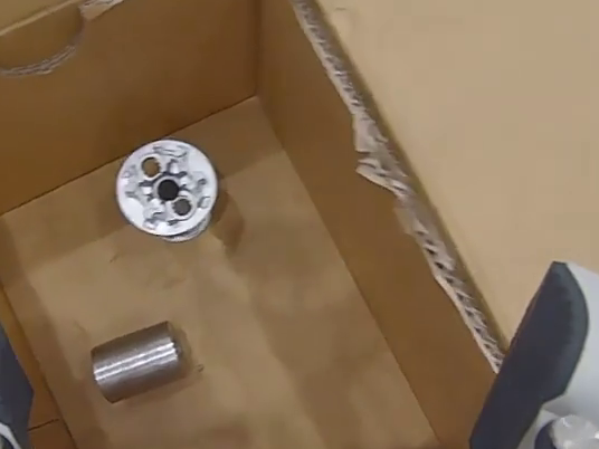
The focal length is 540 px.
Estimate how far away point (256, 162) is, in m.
0.381
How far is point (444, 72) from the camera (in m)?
0.226
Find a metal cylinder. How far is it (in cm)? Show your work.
Location: (142, 360)
Opposite edges: (93, 378), (182, 346)
Size in pixels = √((182 − 93)² + (378 − 346)²) = 95 px
Real size ≈ 5.5 cm
Distance from the camera = focal length × real size ÷ size in pixels = 540 × 5.5 ÷ 95 = 31.3 cm
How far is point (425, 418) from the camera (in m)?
0.359
